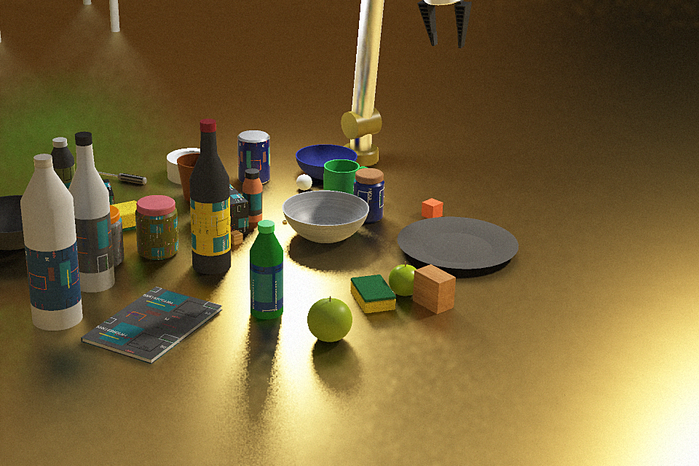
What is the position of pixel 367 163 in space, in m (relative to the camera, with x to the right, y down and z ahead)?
(0.043, -0.166, 2.799)

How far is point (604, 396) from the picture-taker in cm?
191.7

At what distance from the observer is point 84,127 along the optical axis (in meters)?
3.006

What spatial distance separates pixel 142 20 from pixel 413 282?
6.937 ft

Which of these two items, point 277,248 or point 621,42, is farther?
point 621,42

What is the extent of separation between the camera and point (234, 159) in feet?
9.271

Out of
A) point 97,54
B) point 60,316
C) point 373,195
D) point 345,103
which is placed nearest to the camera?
point 60,316

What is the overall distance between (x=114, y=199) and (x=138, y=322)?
58.5 cm

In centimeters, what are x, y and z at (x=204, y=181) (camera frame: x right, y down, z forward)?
(-27.1, -9.6, 219.7)

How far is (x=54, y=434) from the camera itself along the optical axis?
1782mm

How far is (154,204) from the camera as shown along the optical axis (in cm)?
229.9

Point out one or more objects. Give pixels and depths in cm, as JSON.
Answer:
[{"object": "block", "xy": [434, 289], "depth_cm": 214.1}, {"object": "bottle", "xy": [266, 273], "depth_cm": 208.1}]

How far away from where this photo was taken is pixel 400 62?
11.774 feet

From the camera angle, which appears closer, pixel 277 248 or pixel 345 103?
pixel 277 248

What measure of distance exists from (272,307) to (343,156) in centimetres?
75.3

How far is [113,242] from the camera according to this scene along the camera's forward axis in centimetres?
226.5

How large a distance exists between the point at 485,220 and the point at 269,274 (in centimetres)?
64.1

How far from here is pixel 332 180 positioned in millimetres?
2546
